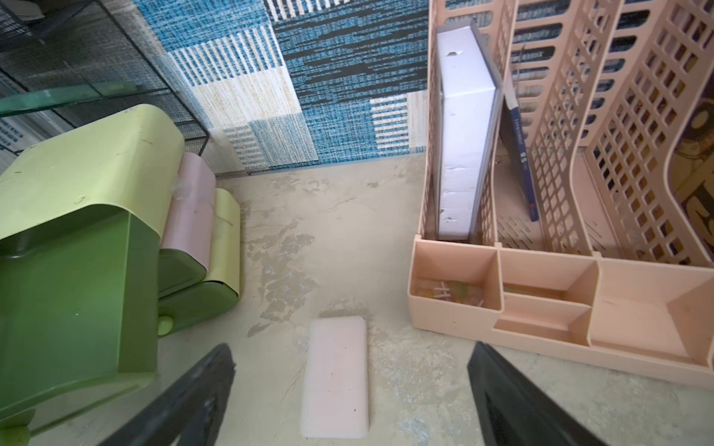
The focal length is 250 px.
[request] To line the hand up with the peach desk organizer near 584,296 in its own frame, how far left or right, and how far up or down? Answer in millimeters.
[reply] right: 222mm, down: 81mm
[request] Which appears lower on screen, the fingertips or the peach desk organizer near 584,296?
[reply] the fingertips
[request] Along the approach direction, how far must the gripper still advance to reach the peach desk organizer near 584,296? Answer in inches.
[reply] 4.9in
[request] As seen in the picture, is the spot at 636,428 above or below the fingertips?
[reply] below
